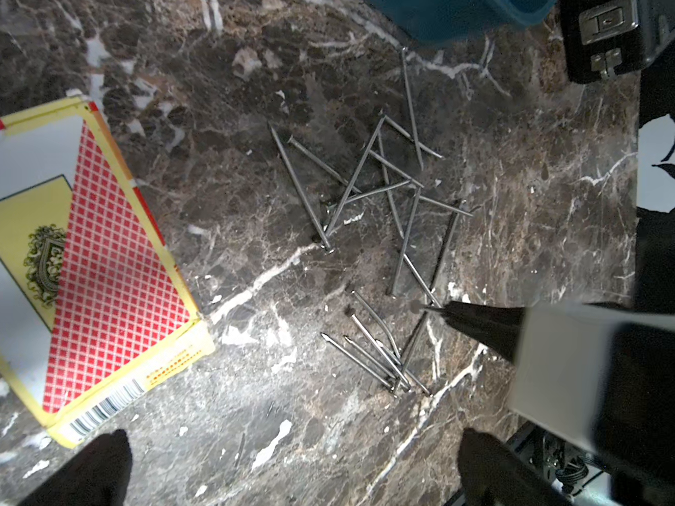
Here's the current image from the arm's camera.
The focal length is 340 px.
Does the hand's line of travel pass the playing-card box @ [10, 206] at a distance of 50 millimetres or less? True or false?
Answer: False
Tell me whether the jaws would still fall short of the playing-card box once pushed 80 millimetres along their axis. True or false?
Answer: False
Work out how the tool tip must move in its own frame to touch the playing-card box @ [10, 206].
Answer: 93 millimetres left, then 50 millimetres up, then 44 millimetres forward
